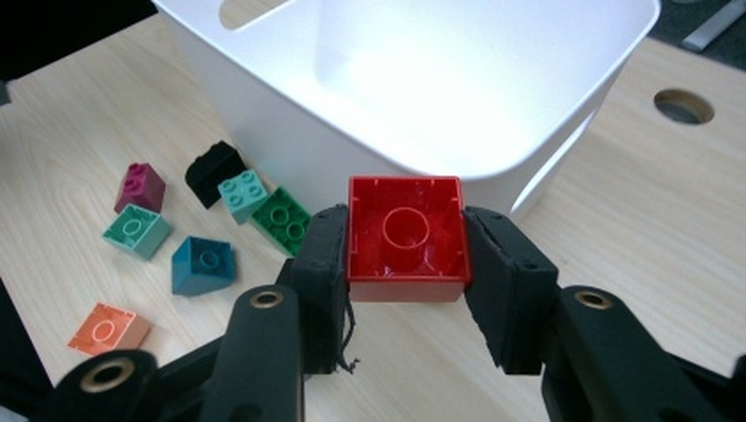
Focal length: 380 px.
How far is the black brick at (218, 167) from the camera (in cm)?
29.4
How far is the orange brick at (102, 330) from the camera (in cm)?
22.9
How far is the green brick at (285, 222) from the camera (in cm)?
28.5
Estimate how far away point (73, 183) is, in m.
0.338
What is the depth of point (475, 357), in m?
0.241
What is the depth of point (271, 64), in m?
0.338
